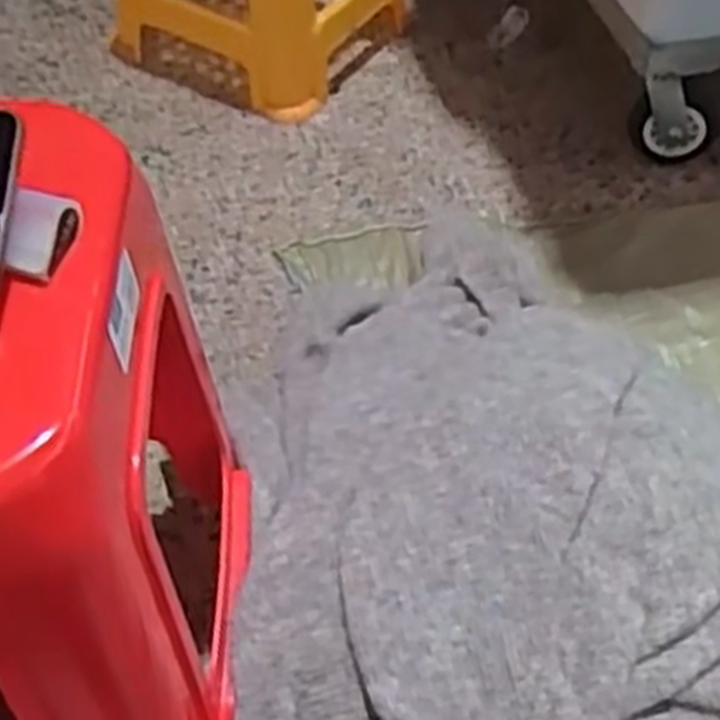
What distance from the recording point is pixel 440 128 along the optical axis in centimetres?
139.9

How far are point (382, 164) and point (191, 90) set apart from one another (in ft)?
1.009

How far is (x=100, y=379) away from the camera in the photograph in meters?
0.558

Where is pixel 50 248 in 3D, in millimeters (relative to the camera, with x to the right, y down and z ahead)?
(-158, -56, 575)

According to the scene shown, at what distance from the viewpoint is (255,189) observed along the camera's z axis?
134.5 centimetres

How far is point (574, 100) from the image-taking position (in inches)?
53.48

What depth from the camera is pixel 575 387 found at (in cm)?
88.3

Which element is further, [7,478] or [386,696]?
[386,696]

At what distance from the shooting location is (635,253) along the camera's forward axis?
4.095ft

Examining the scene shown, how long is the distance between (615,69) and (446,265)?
336mm

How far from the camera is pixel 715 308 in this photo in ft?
4.012

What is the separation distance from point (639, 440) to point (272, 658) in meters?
0.336

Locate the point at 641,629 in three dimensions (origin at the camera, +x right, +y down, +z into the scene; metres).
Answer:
(0.207, 0.198, 0.774)

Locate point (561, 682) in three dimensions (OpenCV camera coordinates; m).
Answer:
(0.144, 0.231, 0.753)

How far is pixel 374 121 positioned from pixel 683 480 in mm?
737

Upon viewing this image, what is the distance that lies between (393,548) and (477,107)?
81.5cm

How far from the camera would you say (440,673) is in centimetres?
75.1

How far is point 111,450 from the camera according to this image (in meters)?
0.571

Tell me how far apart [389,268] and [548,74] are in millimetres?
380
